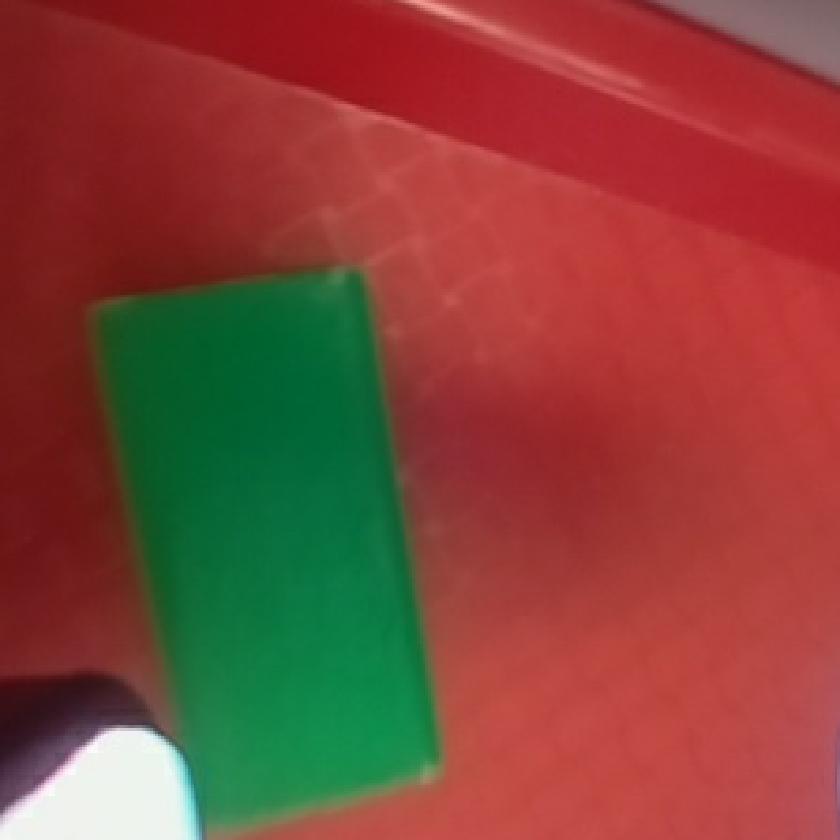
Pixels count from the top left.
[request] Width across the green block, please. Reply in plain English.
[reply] In reality, the green block is 3.1cm wide.
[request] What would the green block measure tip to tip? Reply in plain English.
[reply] The object referred to as the green block is roughly 6.5cm long.
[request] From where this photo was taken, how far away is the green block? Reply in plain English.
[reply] The z-distance from the camera to the green block is 10.5cm.
